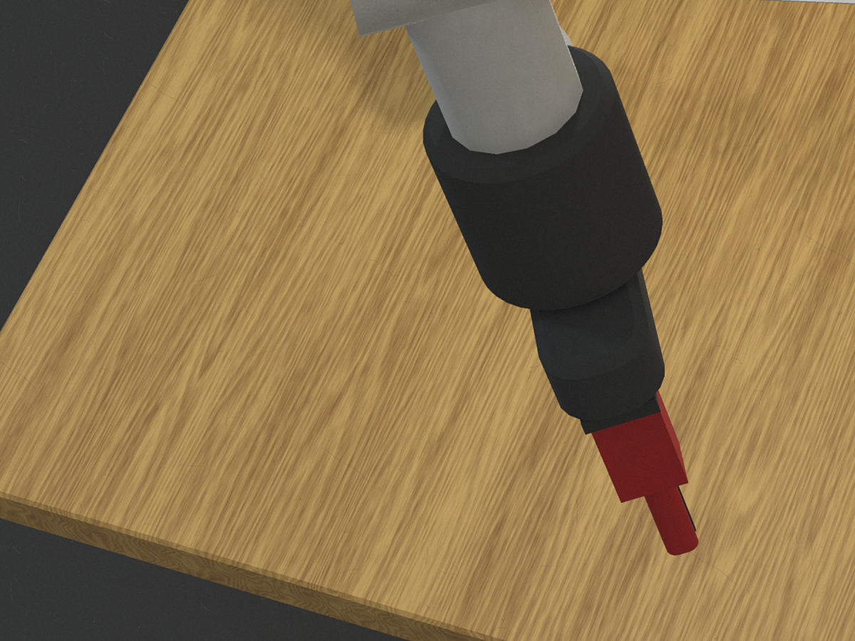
Which sits further from the lens, the surface at (58, 450) or the surface at (490, 170)? The surface at (58, 450)
Determine the distance from the surface at (353, 531) to the surface at (58, 450). About 0.16 m
Is the surface at (581, 74) more remote from the camera than the surface at (193, 492)? Nope
Determine whether the surface at (849, 472) is located at a distance greater than 0.88 m from the camera. Yep
Depth to the surface at (461, 101), please. About 0.75 m
camera to the surface at (353, 531) distance pls About 1.28 m
How far apart, point to point, are the surface at (461, 101) and the surface at (581, 74)? About 0.04 m
